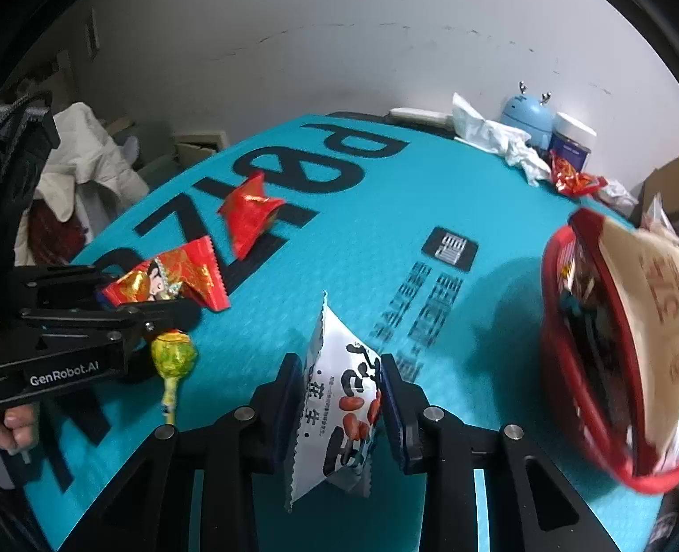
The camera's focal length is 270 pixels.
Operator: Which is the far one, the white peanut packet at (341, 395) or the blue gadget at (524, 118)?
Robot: the blue gadget
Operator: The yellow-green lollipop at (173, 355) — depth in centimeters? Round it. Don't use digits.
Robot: twelve centimetres
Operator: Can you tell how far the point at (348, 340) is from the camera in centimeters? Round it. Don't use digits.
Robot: ten centimetres
